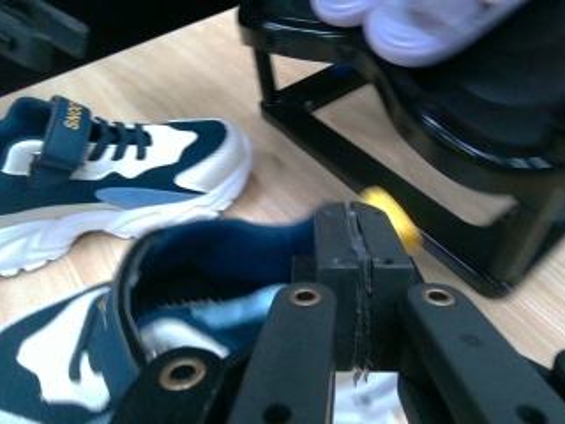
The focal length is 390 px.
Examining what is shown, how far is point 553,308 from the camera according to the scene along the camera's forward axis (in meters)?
0.206

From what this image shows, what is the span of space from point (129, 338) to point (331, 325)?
0.296ft

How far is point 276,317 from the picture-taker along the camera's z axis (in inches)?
2.61

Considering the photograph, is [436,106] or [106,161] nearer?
[436,106]

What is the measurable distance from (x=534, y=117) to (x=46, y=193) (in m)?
0.272

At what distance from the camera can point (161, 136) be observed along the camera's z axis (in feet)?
0.929

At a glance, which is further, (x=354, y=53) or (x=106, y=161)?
(x=106, y=161)

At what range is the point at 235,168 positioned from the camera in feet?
0.927

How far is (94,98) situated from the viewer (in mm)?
438

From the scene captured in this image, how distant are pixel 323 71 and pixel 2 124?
0.268 metres

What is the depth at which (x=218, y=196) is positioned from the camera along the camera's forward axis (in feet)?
0.925

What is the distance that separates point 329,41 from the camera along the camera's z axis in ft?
0.748

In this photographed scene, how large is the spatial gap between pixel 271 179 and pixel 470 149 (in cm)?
17.8

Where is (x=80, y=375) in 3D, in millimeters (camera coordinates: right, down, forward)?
(-85, 69, 170)

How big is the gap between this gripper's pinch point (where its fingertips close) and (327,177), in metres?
0.196

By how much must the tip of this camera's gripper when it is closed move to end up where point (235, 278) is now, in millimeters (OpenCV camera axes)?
(-41, 26, 82)

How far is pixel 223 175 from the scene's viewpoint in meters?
0.278

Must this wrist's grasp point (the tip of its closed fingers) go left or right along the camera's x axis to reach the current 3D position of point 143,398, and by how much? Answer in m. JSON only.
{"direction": "left", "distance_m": 0.037}

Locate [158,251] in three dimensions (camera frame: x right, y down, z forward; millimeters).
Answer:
(-51, 17, 165)

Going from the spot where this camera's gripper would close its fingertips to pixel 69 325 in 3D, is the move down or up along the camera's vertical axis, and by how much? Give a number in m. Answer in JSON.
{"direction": "down", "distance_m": 0.047}

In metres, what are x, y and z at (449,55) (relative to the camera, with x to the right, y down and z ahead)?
(0.079, -0.074, 0.176)

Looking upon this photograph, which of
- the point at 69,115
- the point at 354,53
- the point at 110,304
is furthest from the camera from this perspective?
the point at 69,115

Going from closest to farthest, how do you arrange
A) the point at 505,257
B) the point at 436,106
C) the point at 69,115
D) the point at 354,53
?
the point at 436,106, the point at 505,257, the point at 354,53, the point at 69,115

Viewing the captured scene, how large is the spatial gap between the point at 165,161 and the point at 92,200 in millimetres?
52

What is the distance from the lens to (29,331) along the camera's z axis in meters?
0.196

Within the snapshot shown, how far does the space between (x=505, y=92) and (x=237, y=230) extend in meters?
0.141

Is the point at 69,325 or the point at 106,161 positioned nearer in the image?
the point at 69,325
